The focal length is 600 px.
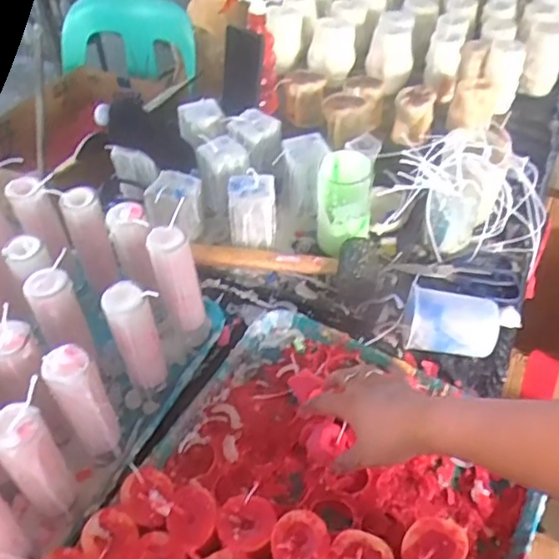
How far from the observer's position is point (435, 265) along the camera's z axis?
777mm

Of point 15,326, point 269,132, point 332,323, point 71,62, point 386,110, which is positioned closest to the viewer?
point 15,326

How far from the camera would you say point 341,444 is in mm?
590

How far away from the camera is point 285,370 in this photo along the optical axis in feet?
2.229

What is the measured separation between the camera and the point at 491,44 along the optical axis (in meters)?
0.945

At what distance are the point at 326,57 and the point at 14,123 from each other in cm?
65.9

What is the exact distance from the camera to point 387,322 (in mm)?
739

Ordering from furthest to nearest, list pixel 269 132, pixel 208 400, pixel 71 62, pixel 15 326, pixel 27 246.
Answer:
pixel 71 62 → pixel 269 132 → pixel 208 400 → pixel 27 246 → pixel 15 326

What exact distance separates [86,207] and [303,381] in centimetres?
30.2

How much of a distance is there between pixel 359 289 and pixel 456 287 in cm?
13.1

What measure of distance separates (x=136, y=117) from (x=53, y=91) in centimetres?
59.0

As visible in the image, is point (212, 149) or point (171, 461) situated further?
point (212, 149)

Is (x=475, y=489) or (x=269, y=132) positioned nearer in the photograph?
(x=475, y=489)

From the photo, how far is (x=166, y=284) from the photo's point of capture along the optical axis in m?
0.624

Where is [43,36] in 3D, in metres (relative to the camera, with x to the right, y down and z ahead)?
(-0.777, -0.801, 1.945)

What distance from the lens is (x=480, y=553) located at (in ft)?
1.827

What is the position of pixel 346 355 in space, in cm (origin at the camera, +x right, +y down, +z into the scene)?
(7.7, 8.8, 68.9)

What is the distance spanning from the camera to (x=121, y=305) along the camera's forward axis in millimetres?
539

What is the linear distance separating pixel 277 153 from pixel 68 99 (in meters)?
0.714

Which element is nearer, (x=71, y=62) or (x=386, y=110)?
(x=386, y=110)

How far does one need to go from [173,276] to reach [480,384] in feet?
1.212

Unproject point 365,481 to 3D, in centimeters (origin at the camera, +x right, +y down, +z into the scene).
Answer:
(8.6, 20.1, 59.4)

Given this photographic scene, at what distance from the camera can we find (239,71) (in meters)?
0.969
